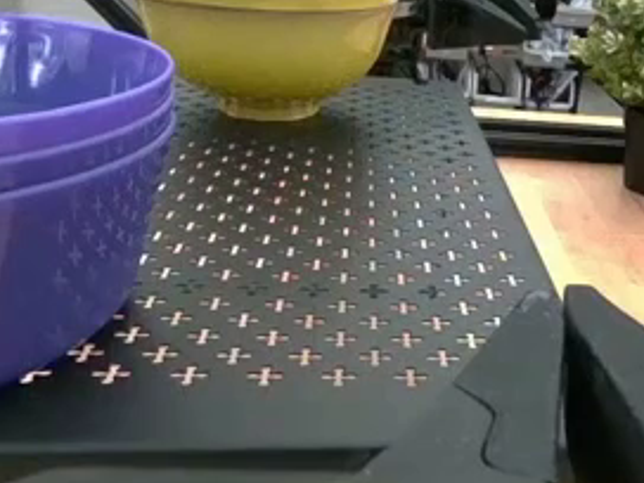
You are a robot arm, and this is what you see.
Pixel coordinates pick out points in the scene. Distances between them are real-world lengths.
pixel x=460, y=420 to pixel x=590, y=147 straight line ... 0.72 metres
pixel x=335, y=398 distance to camera ... 0.17 metres
pixel x=273, y=133 or pixel x=301, y=233 in front ... pixel x=301, y=233
straight-line distance pixel x=335, y=398 to pixel x=301, y=233 ... 0.09 metres
pixel x=590, y=147 or pixel x=597, y=439 farther away ... pixel x=590, y=147
